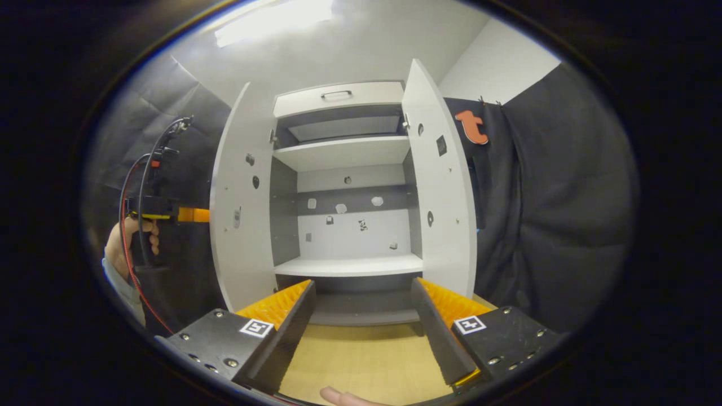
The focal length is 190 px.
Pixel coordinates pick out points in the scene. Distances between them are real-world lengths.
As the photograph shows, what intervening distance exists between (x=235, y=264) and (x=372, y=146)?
53.6 cm

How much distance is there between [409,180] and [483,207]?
18.57 inches

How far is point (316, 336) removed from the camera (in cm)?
47.1

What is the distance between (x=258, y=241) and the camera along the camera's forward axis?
40.8cm

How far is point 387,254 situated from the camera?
0.704 m

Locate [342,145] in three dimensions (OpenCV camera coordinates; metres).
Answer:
(-0.062, -0.220, 0.529)

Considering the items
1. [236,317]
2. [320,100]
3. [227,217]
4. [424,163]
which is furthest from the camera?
[320,100]

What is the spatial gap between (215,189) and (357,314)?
0.604 m

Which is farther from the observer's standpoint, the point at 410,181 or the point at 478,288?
the point at 478,288

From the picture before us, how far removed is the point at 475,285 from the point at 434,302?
3.170ft

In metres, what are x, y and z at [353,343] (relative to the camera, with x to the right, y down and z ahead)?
(-0.028, 0.537, 0.454)

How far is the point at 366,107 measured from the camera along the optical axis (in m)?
0.515

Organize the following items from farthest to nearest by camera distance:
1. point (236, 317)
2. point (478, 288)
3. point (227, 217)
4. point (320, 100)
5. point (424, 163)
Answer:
1. point (478, 288)
2. point (320, 100)
3. point (424, 163)
4. point (227, 217)
5. point (236, 317)

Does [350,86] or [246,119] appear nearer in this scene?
[246,119]

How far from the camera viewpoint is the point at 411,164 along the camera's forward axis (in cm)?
58.3

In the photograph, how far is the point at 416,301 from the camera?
0.128 meters

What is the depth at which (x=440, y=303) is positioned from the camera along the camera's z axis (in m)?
0.101

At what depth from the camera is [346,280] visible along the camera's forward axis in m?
0.732

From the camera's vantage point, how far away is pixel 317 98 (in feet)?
1.606

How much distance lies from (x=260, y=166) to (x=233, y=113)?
0.643 feet

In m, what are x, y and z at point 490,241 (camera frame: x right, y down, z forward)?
(0.672, 0.202, 0.754)

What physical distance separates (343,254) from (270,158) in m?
0.492

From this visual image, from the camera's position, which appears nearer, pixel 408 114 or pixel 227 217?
pixel 227 217
